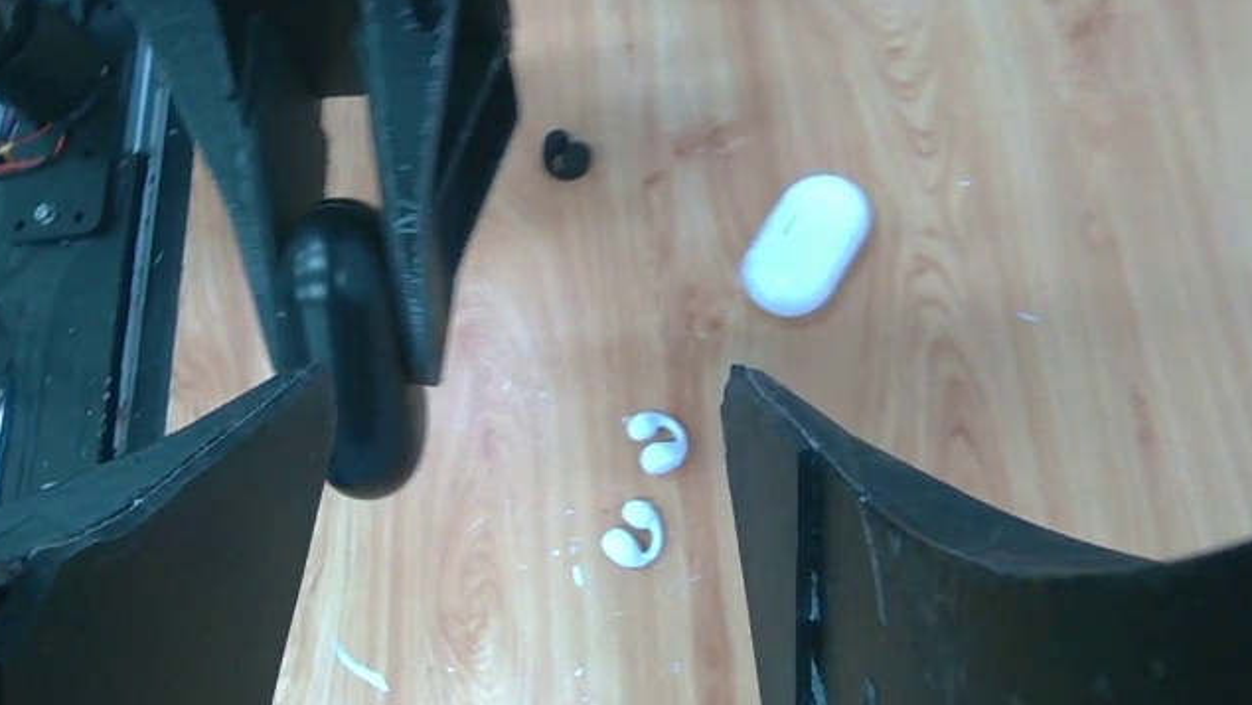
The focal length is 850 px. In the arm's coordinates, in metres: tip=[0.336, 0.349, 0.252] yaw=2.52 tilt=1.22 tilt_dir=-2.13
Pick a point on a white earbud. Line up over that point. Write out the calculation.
White earbud: pixel (619, 546)
Spot straight below the gripper: (636, 504)
Gap right in the image ≈ -0.008 m
Gap up in the image ≈ -0.018 m
Image right, in the arm's axes = (cos(yaw), sin(yaw)) = (cos(2.52), sin(2.52)) = (-0.813, 0.582)
Image up, in the arm's axes = (-sin(yaw), cos(yaw)) = (-0.582, -0.813)
Move = gap right * image right + gap up * image up = -0.008 * (-0.813, 0.582) + (-0.018) * (-0.582, -0.813) = (0.017, 0.010) m
Target = tip + move = (0.336, 0.349) + (0.017, 0.010) = (0.353, 0.359) m
Length of the move = sqrt(0.017^2 + 0.010^2) = 0.01972 m
Lined up to begin with (within 0.02 m)? 0.01972 < 0.02, so yes
